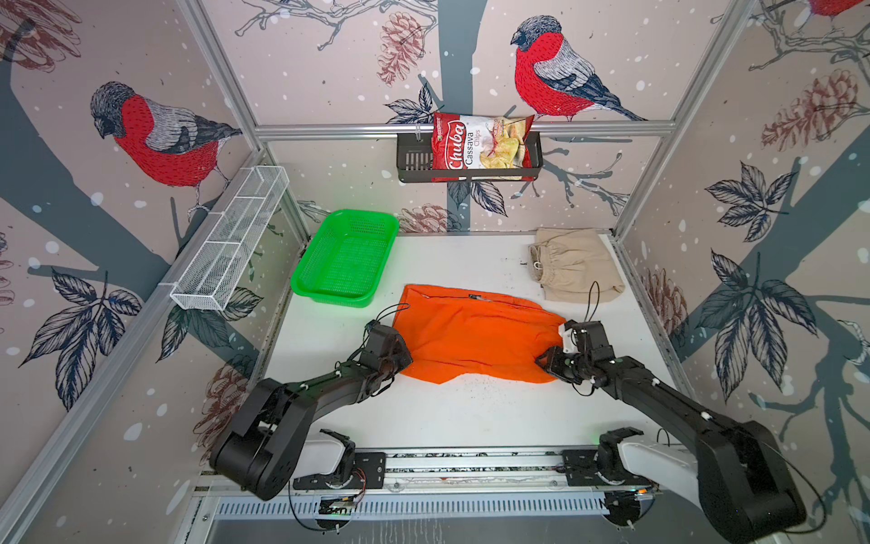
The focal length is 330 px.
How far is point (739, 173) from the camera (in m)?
0.74
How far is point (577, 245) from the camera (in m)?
1.17
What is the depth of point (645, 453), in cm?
58.1
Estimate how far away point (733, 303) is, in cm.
77.4
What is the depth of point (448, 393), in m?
0.86
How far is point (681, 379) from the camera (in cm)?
93.4
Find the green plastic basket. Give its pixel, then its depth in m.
(345, 263), 1.150 m
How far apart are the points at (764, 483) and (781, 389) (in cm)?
36.9
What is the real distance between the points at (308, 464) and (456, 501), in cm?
35.7
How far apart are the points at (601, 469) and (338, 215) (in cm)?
105.8
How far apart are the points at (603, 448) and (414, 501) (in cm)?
41.6
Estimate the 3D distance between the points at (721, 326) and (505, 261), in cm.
60.3
